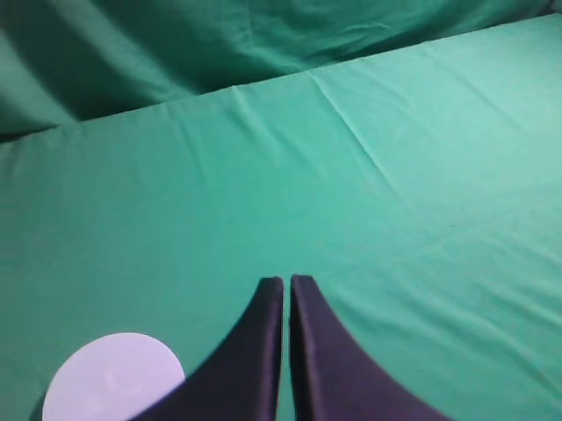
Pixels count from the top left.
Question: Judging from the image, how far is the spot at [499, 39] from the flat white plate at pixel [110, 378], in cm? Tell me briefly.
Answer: Around 79.2 centimetres, point to point.

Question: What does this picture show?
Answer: It shows a dark gripper above a surface covered in green cloth, with a round, pale disc like a plate near one corner.

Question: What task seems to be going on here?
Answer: The gripper may be about to handle the pale round object, but the exact task isn't clear.

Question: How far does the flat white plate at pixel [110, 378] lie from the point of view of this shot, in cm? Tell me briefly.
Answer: Roughly 39.0 centimetres from the viewpoint.

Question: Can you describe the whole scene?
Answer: A green cloth with a few creases and folds covers nearly everything in view. A round, pale, plate-like object lies on it at the lower left and is partly cut off by the bottom edge. The dark fingers of a gripper reach in from the bottom of the photo.

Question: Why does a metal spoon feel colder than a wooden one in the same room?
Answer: Metal conducts heat away from your hand faster than wood does.

